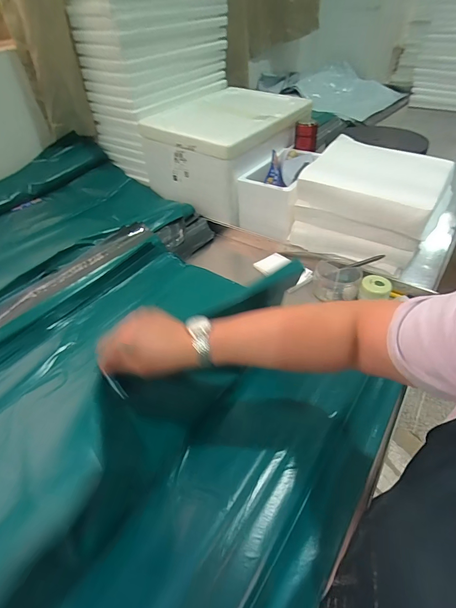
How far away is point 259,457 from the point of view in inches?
18.78

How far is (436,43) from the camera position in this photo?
141.0cm

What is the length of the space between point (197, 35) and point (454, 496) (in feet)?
3.791

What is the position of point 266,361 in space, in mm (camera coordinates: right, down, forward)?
(46, 69, 384)

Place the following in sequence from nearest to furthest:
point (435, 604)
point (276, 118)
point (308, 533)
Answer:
point (435, 604) < point (308, 533) < point (276, 118)

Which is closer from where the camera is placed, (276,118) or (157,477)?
(157,477)

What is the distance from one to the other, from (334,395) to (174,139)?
721mm

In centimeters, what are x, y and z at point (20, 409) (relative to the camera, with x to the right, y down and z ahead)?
(-32.5, 16.4, 50.4)

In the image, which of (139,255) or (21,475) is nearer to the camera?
(21,475)

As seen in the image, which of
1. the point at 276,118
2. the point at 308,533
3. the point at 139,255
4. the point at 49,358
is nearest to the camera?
the point at 308,533

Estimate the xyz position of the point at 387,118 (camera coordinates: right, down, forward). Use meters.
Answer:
(0.802, -0.932, 1.619)

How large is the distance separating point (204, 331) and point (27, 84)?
3.271 ft

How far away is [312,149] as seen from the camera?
0.964 m

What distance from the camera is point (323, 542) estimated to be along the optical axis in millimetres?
403

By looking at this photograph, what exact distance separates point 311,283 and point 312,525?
0.484 metres

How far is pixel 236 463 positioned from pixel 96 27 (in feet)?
3.406

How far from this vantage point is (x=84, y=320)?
641 millimetres

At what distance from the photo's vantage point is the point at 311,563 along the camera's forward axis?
1.275 feet

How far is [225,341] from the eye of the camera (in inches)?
15.03

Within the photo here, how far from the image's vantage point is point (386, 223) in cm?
64.2

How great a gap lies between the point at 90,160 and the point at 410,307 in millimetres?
1052

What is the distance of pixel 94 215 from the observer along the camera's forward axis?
912 millimetres

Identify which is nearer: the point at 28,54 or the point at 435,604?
the point at 435,604
